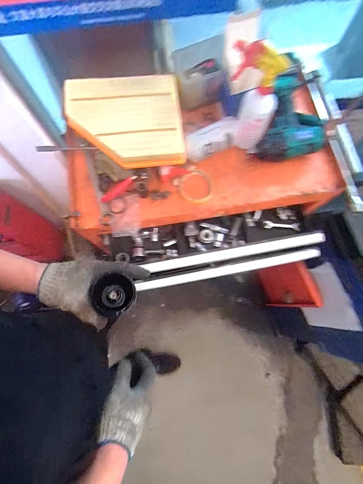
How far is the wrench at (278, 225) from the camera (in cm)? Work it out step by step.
Edges: (261, 224), (299, 227)
True span across the line of sight ≈ 11.4 cm
Apparent span = √((299 − 261)² + (227 − 224)²) = 38 px
Focal length ≈ 230 px
Distance from the camera = focal length × true span ÷ apparent span = 230 × 11.4 ÷ 38 = 69.0 cm
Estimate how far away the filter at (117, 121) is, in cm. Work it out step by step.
Edges: (65, 118), (182, 118)
True span across the line of sight ≈ 28.4 cm
Apparent span = 182 − 65 = 117 px
Distance from the camera = focal length × true span ÷ apparent span = 230 × 28.4 ÷ 117 = 55.8 cm
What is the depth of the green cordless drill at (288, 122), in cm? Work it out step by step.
Edges: (289, 72), (289, 158)
True span across the line of sight ≈ 21.3 cm
Apparent span = 158 − 72 = 86 px
Distance from the camera = focal length × true span ÷ apparent span = 230 × 21.3 ÷ 86 = 57.0 cm
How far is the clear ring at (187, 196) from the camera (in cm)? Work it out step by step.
Edges: (195, 168), (195, 203)
True span across the line of sight ≈ 9.0 cm
Apparent span = 203 − 168 = 35 px
Distance from the camera = focal length × true span ÷ apparent span = 230 × 9.0 ÷ 35 = 59.1 cm
